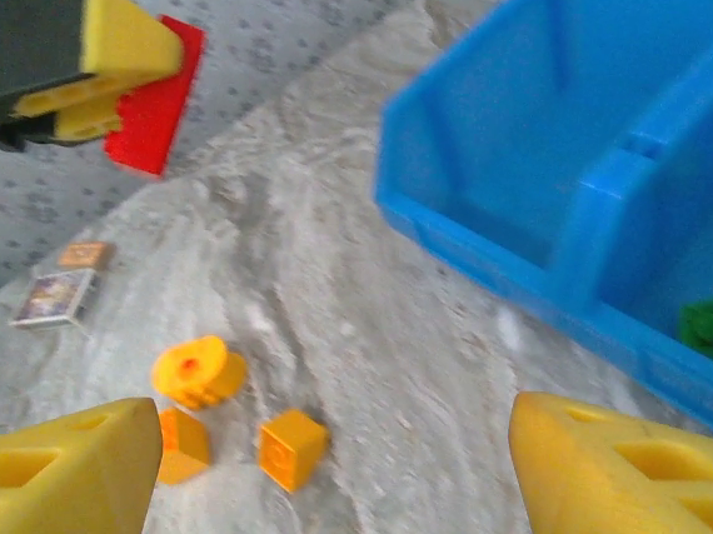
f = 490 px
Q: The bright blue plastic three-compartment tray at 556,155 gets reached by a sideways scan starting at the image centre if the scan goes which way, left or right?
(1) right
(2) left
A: 1
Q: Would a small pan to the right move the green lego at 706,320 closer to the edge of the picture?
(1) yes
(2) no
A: 2
